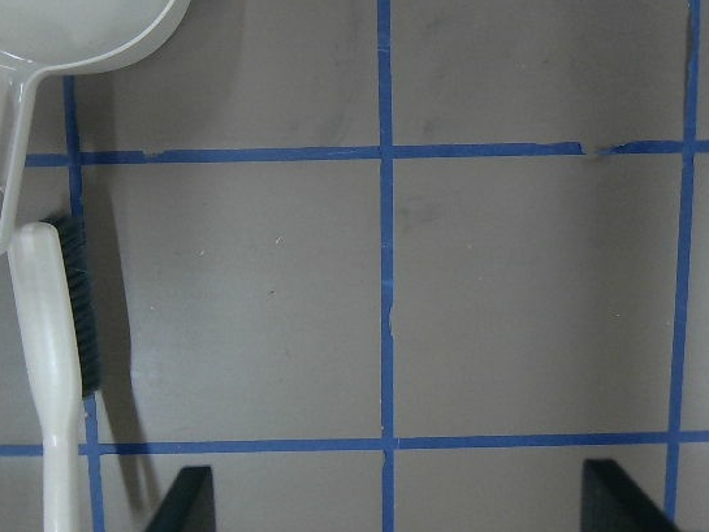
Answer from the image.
### Check whether the distance from the camera to the surface at (383, 195) exceeds 70cm. (Y/N)
N

### What is the depth value of the surface at (481, 243) in cm?
48.2cm

### Depth of the surface at (122, 372) from the viewer in cm?
49.4cm

### The surface at (305, 273) — depth in cm?
48.4cm

### For this image, determine the depth of the surface at (284, 142). Answer in cm.
47.1cm

### Checking: how far is the surface at (521, 494) from my camera right now in cm?
51.0cm

### From this vantage point, how far off is the surface at (135, 258) in cm?
48.2cm

